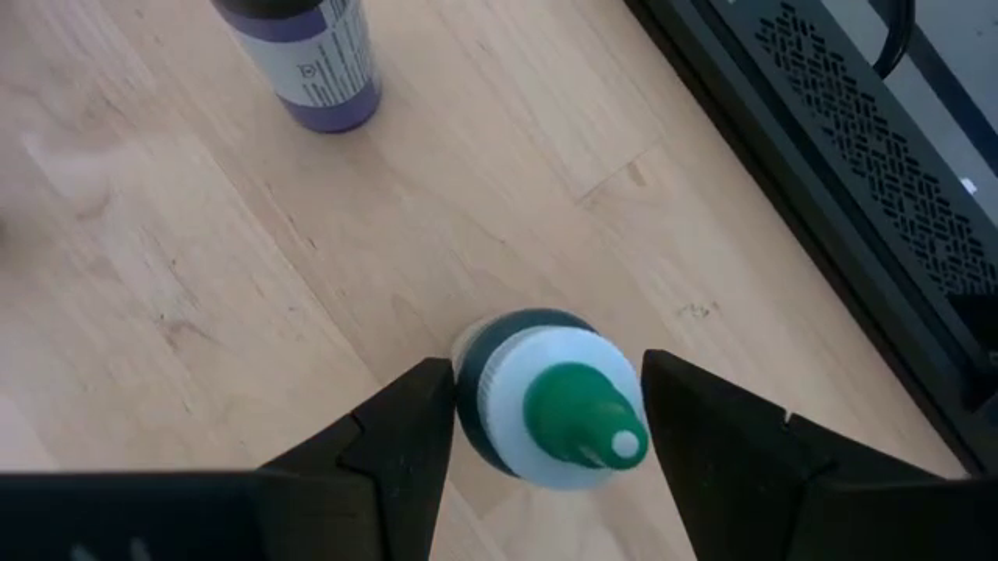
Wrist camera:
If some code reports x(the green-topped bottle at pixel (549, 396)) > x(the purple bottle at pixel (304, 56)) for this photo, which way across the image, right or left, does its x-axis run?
Right.

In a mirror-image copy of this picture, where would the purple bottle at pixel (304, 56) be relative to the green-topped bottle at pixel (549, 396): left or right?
Right.

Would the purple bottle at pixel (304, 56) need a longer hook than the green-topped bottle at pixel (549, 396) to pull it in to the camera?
Yes.

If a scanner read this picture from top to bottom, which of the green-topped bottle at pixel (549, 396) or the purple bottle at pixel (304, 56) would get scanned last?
The green-topped bottle.

